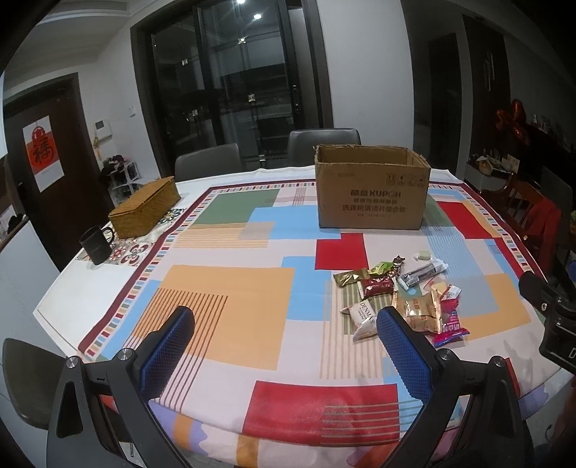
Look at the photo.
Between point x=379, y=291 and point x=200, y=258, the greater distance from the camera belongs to point x=200, y=258.
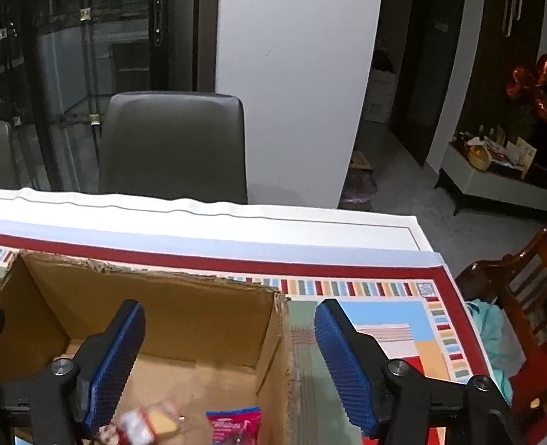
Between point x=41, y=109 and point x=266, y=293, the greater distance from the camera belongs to point x=41, y=109.
